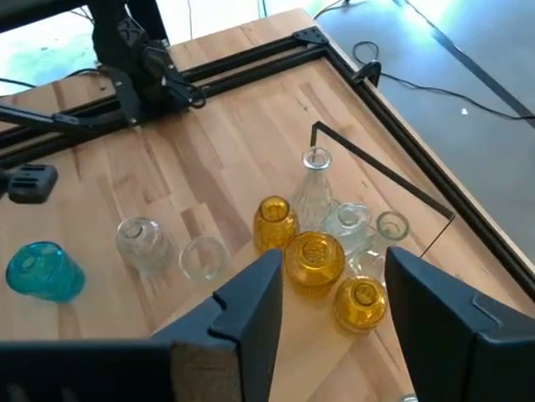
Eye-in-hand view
Would a hand coming straight in from the left edge of the frame pass the amber vase located at (275,228)'s horizontal position before reaching the yellow vase located at (359,297)'s? Answer: yes
To move the yellow vase located at (359,297) away from the middle of the image, do I slide it left or right? Answer: right
Scanning the photo from top to bottom, do you reach the yellow vase located at (359,297) after the amber vase located at (275,228)? Answer: yes
